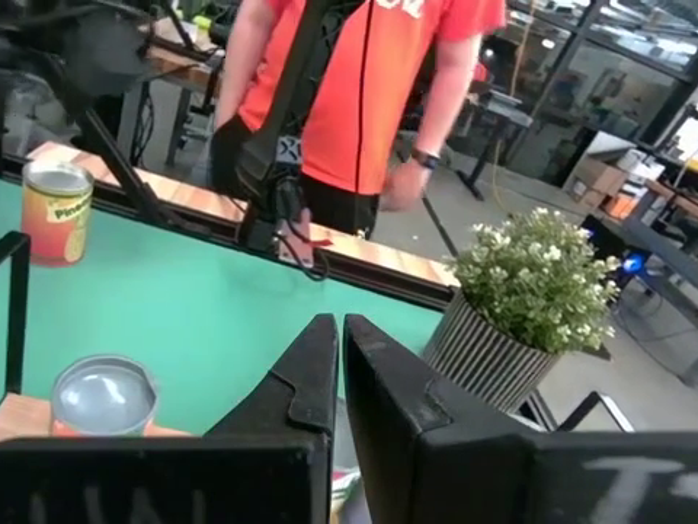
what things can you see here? there's a pineapple can, another can, a potted plant with white flowers, a green tabletop, black gripper fingers, a person in a red shirt and some workshop clutter behind.
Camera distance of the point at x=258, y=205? 2.1 ft.
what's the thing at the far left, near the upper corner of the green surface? a pineapple can
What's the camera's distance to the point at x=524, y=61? 15.0 ft.
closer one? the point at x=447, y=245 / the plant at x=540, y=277 The plant at x=540, y=277.
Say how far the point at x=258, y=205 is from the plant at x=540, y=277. 1.2 ft.
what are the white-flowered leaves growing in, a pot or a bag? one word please pot
